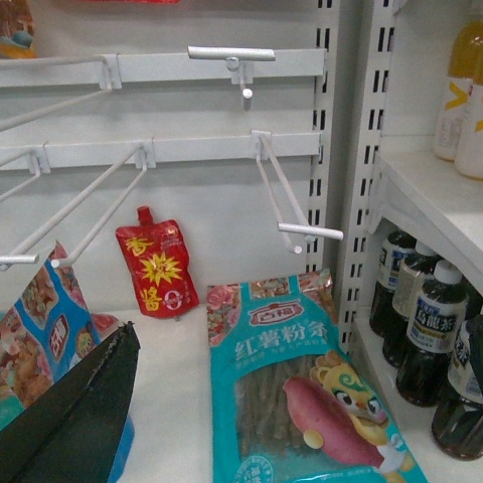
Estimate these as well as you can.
Point to the teal noodle bag.
column 307, row 392
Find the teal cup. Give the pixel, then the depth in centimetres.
I don't see a teal cup.
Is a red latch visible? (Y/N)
N
